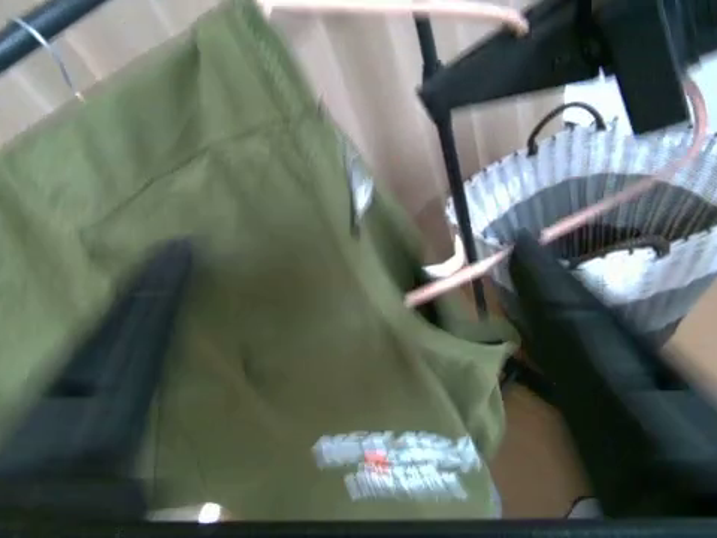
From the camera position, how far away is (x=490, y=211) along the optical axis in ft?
3.504

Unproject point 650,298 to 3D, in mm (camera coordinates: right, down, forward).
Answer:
(497, 51, 881)

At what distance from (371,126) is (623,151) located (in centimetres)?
51.6

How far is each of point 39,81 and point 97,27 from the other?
10.0 cm

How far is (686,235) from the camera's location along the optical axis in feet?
3.756

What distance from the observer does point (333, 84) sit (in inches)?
34.93

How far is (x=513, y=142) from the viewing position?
1.354 meters

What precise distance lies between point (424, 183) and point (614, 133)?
0.398m

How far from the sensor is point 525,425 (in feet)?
3.830

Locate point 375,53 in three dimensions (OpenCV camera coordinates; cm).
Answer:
(2.8, -40.4, 91.4)

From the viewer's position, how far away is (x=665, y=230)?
1.155 meters

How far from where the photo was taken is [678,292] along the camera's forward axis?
34.46 inches

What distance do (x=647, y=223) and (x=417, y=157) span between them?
0.544 m

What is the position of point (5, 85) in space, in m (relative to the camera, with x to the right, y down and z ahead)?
(-0.423, -0.220, 0.536)

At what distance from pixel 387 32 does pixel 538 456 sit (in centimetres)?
95.3

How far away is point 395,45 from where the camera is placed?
939 millimetres

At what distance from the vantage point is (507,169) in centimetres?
102.3
